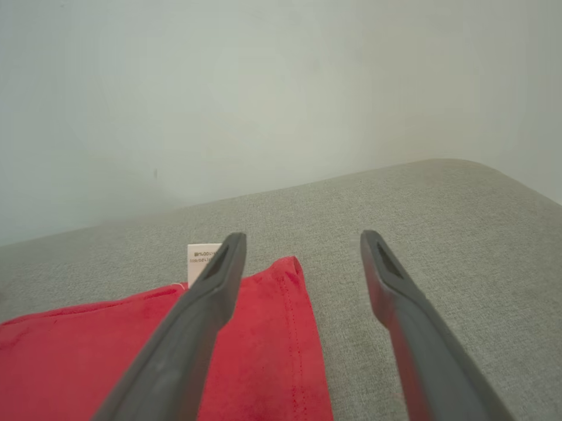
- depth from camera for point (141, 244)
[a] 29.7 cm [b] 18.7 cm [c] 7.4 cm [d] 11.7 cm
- a
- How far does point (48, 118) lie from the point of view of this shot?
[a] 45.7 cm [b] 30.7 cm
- a
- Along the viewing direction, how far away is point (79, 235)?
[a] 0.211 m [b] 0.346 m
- b
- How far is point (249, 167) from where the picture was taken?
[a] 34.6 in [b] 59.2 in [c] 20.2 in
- c
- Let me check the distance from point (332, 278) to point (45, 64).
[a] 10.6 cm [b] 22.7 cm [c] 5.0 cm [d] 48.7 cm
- d
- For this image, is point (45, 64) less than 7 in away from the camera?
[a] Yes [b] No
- b
